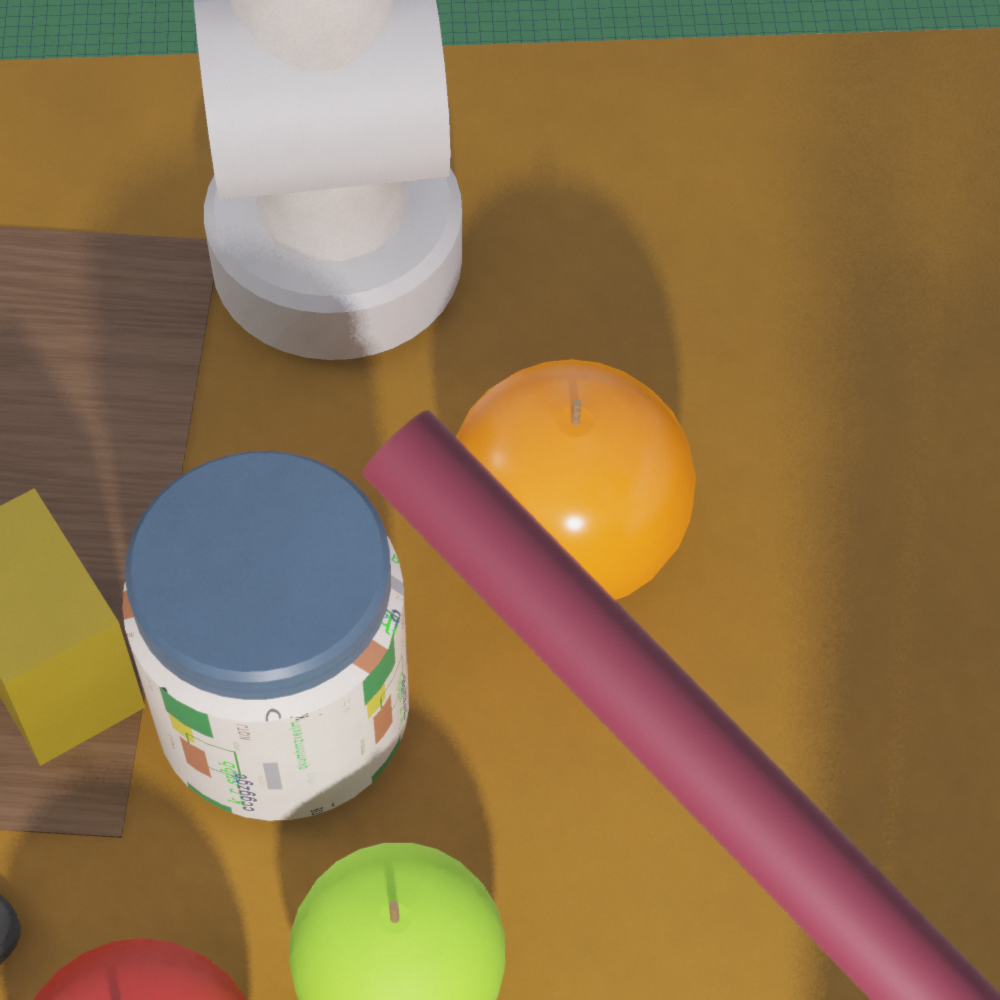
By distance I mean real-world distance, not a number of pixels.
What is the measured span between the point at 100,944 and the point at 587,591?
0.367 metres

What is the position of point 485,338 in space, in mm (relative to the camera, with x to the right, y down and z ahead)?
(-5, -56, 708)

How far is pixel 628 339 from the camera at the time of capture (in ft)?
2.325

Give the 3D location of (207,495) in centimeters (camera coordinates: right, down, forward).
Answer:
(-8.0, -0.1, 56.2)

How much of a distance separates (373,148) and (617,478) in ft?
0.415

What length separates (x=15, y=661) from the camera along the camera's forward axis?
57.7 centimetres

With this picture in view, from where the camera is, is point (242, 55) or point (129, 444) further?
point (129, 444)

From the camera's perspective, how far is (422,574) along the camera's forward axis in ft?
2.165

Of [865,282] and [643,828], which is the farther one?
[865,282]

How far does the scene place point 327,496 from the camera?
0.563m

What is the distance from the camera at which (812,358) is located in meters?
0.706

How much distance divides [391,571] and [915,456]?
0.208 metres

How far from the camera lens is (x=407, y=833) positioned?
0.614 meters

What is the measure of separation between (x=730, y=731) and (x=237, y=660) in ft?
0.936

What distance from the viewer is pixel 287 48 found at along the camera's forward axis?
0.605 metres

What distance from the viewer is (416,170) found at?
2.088ft

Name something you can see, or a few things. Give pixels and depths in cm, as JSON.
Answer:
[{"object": "jar", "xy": [269, 633], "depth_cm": 54.1}]

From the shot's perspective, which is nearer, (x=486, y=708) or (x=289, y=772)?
(x=289, y=772)
